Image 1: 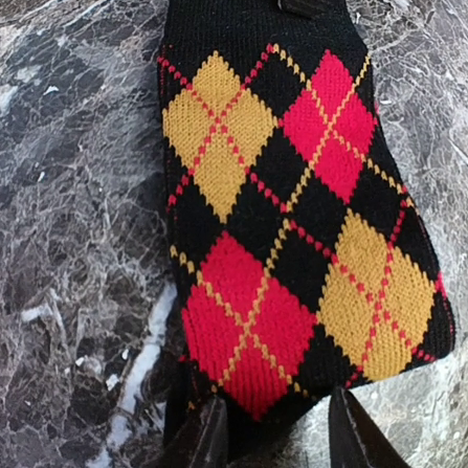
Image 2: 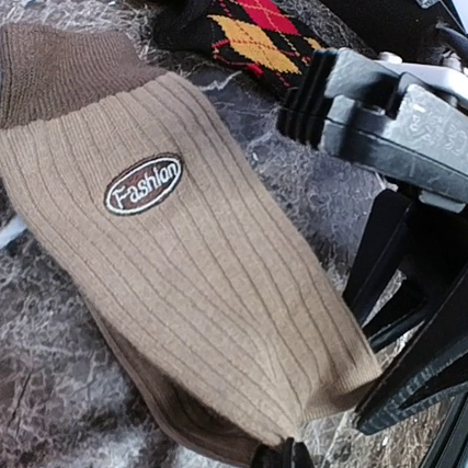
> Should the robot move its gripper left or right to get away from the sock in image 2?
right
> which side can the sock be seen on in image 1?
right
